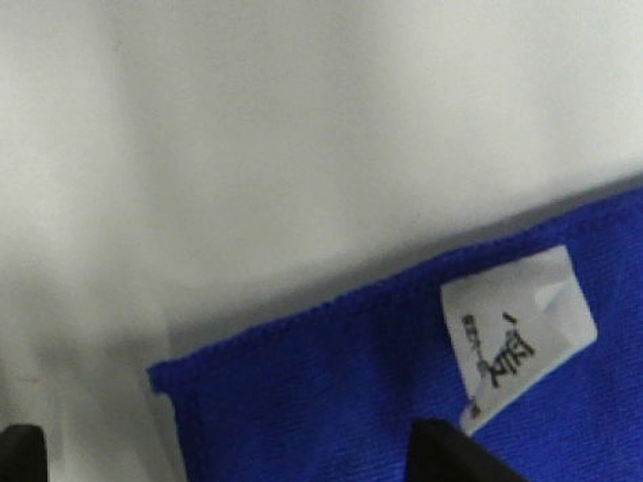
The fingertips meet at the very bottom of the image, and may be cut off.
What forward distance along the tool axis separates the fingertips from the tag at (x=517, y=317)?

0.8 cm

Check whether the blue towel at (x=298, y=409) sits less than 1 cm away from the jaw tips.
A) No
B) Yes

A) No

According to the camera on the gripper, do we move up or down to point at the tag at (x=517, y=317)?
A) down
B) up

B) up

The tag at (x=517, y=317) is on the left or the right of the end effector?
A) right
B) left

A) right

